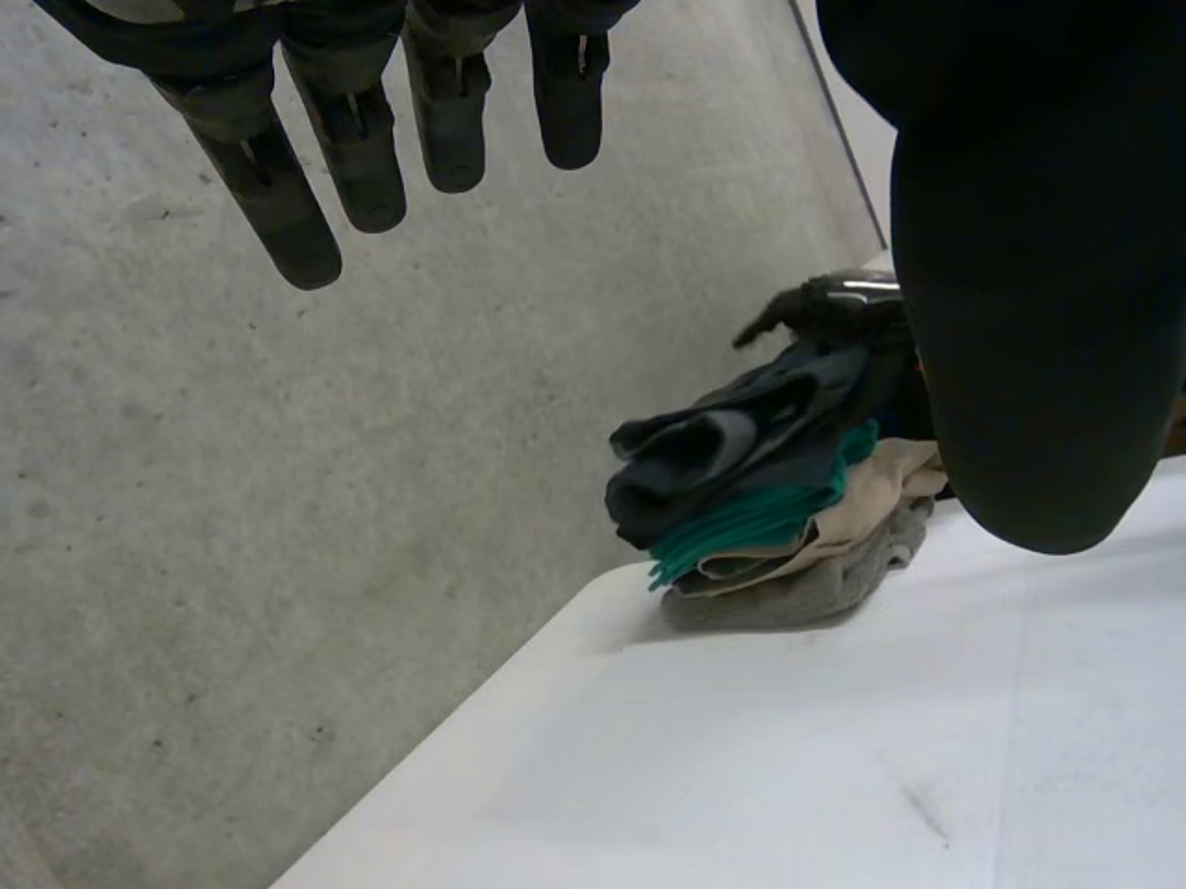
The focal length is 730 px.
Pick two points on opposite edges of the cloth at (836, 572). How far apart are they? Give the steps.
True size ≈ 23.0 cm
Edges: (684, 629), (922, 541)
Size in the image = sqrt((922 - 684)^2 + (629 - 541)^2) = 254 px
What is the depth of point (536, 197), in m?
1.104
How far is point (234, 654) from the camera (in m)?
0.620
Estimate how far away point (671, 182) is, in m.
1.453
